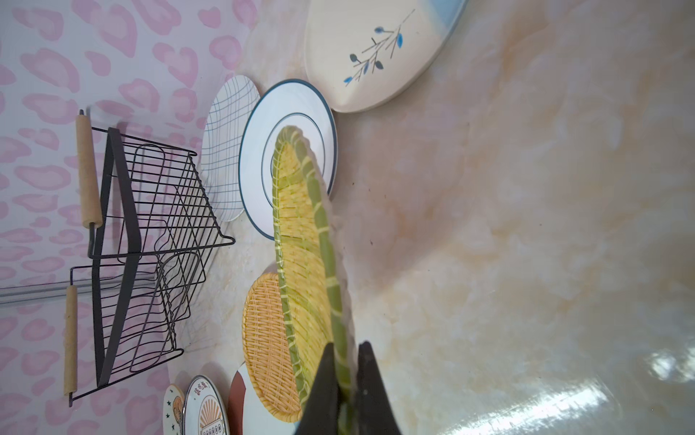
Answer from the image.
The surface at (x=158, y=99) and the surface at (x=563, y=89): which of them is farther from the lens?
surface at (x=158, y=99)

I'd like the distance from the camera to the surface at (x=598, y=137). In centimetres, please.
15.2

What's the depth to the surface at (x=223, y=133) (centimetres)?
49.4

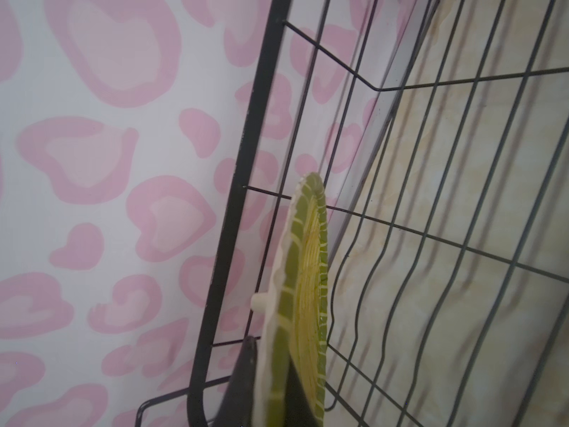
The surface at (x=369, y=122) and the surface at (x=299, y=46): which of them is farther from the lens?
surface at (x=369, y=122)

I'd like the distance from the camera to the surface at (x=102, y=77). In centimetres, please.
14.2

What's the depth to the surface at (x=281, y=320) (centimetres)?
7.0

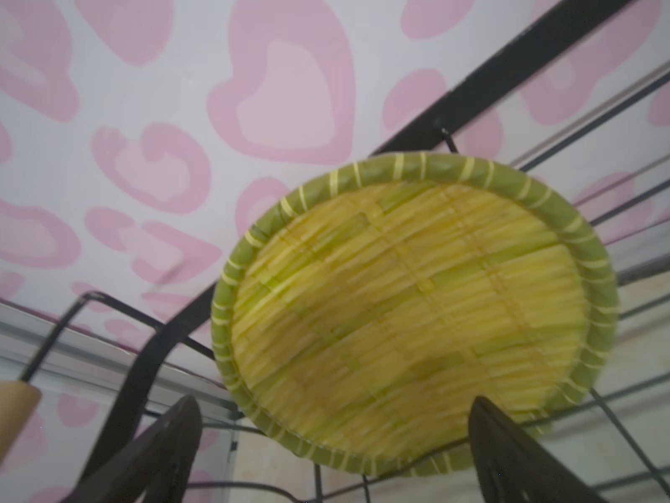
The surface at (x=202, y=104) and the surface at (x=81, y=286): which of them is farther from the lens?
surface at (x=81, y=286)

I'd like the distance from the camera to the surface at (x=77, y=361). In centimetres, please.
25.1

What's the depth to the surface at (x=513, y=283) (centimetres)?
11.4

